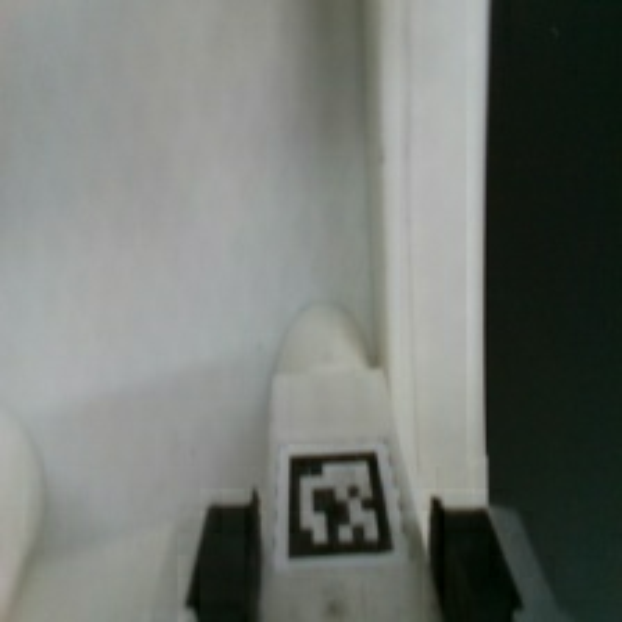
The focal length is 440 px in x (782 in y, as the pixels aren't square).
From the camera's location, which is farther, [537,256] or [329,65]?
[537,256]

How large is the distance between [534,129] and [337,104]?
65mm

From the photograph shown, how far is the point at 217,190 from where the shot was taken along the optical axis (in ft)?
0.447

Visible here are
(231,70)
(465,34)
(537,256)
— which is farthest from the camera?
(537,256)

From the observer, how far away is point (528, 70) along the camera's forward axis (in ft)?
0.454

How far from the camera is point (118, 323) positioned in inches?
5.60

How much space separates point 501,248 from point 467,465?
4.5 cm

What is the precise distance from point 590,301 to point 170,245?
145 millimetres

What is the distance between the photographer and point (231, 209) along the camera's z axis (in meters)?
0.138

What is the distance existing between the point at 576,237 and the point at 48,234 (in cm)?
17.2

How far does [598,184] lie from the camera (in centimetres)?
14.8

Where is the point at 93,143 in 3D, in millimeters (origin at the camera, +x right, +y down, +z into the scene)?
(-66, -27, 131)

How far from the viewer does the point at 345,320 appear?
146 mm

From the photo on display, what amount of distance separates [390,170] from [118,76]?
0.262 ft

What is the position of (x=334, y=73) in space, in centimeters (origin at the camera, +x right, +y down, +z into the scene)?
(0.6, -3.9, 13.2)

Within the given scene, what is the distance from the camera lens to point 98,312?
14.1cm

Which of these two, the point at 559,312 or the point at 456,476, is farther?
the point at 559,312

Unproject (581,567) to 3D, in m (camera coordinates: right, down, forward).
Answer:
(0.110, 0.061, 0.182)

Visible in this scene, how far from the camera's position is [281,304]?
14.5 cm

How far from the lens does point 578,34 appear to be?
0.451 feet

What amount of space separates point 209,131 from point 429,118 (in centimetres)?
6.4

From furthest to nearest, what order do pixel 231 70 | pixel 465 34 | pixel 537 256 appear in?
pixel 537 256, pixel 231 70, pixel 465 34

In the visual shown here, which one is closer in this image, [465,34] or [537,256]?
[465,34]
